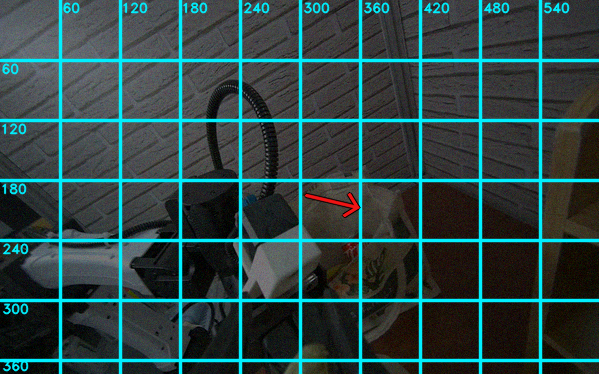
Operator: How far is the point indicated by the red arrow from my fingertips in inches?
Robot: 16.8 inches.
